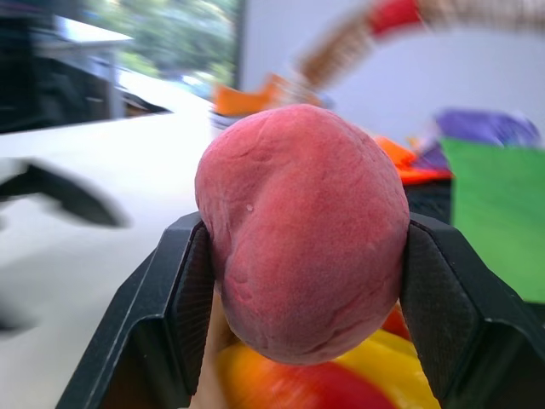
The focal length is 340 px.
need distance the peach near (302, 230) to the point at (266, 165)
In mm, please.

18 mm

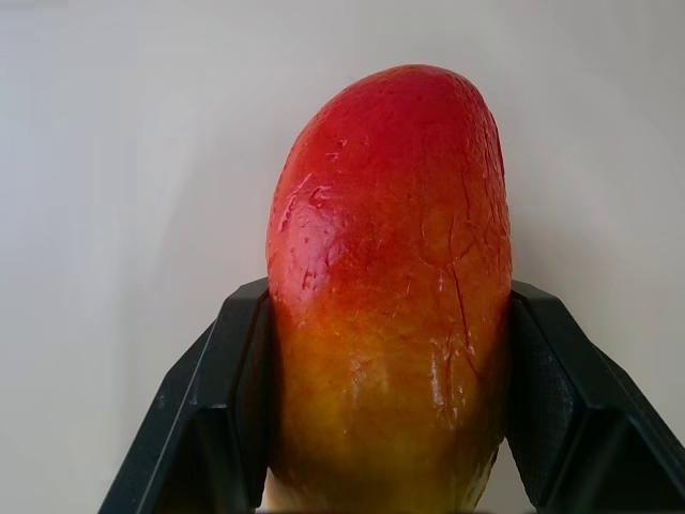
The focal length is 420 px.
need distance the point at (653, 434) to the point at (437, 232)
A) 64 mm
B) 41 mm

B

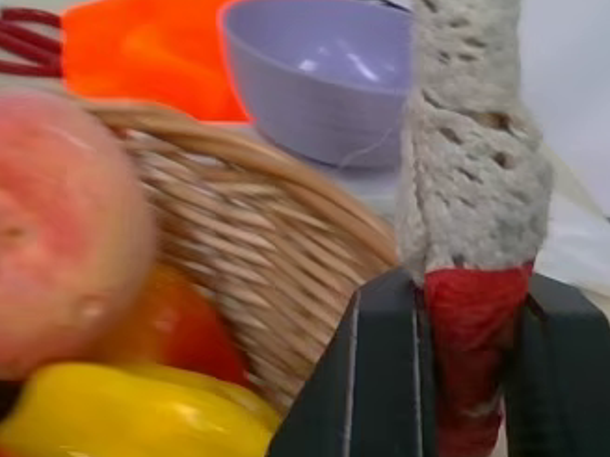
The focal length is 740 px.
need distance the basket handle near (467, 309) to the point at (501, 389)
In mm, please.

12 mm

